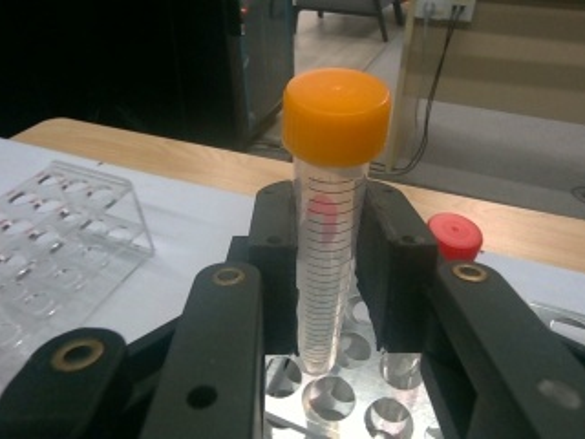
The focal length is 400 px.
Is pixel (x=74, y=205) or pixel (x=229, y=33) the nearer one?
pixel (x=74, y=205)
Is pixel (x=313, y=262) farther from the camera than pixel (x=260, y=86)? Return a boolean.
false
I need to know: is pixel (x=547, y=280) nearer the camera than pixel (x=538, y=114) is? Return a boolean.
true
